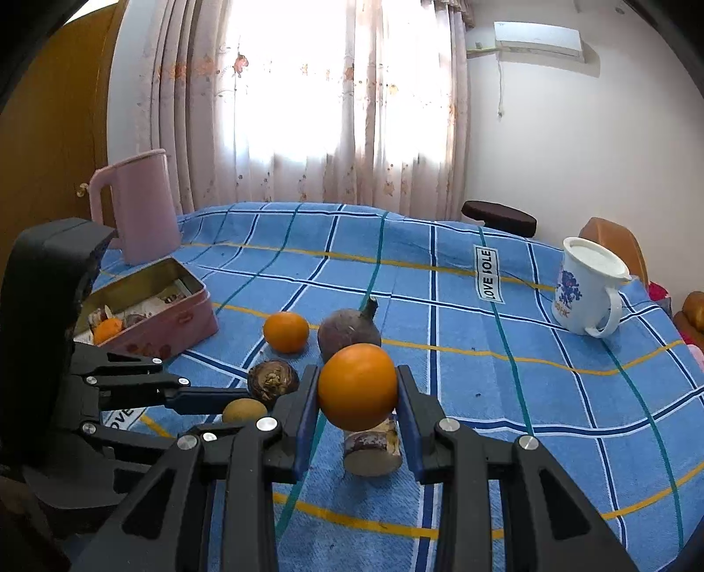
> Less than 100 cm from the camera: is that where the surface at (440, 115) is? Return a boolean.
False
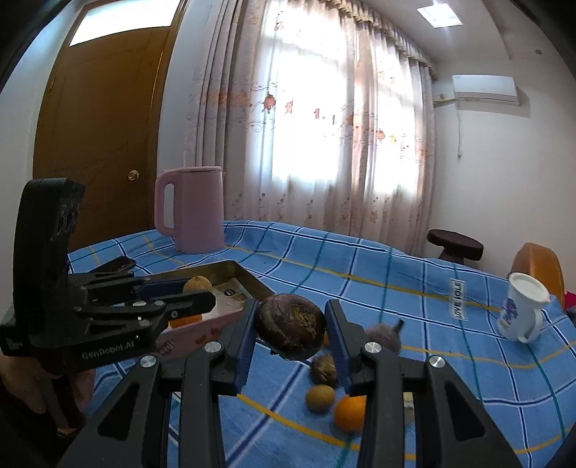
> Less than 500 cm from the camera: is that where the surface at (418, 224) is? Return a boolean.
True
